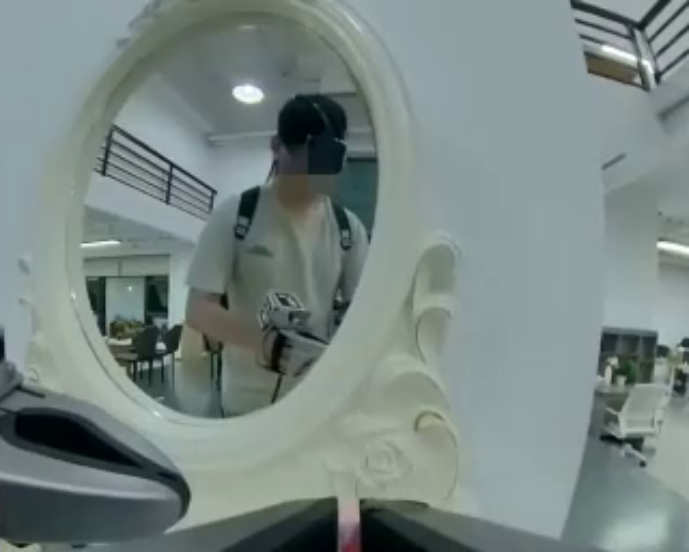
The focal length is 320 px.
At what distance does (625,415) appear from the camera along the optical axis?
230.3cm

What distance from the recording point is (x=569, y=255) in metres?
0.342

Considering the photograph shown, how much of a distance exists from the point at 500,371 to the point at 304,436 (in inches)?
8.81

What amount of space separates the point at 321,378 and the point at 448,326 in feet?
0.463

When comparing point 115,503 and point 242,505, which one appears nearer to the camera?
point 115,503

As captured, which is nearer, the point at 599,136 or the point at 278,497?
the point at 278,497

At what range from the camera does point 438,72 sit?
34.9 centimetres

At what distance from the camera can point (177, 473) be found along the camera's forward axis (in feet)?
0.380

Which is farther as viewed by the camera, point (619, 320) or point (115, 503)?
point (619, 320)

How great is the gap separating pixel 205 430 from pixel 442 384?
285mm

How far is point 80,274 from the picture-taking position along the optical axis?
42.4cm

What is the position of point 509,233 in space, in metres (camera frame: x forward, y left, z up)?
(0.333, -0.177, 0.050)

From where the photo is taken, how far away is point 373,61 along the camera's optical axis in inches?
13.50

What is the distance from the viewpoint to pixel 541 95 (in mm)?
360

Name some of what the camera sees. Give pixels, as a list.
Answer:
- oval mirror (237, 203)

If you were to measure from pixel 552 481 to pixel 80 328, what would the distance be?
68.5 centimetres

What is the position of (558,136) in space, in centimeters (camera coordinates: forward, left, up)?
(35.6, -26.1, 18.1)

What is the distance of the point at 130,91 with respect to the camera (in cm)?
44.5
